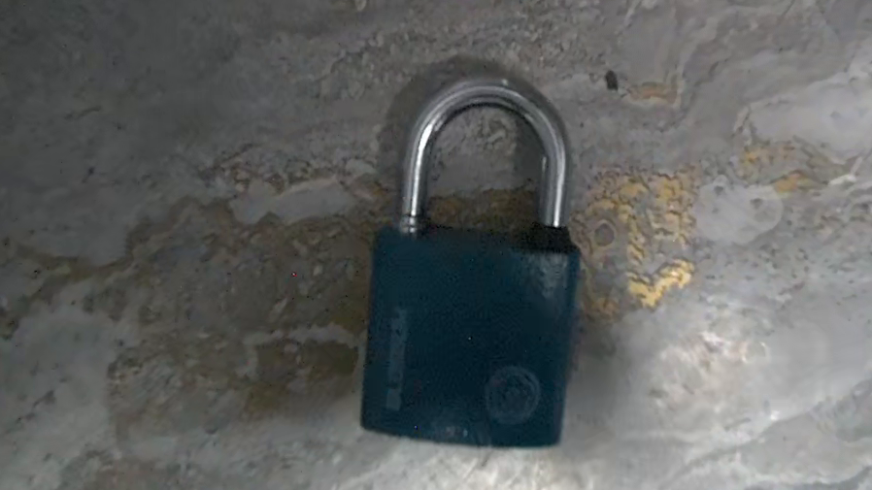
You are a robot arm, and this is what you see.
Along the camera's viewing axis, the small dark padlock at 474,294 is 4.5in out.
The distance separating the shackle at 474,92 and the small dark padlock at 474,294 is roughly 1.4in.
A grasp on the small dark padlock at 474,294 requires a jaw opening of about 1.4in.
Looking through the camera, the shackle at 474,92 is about 4.7in away.
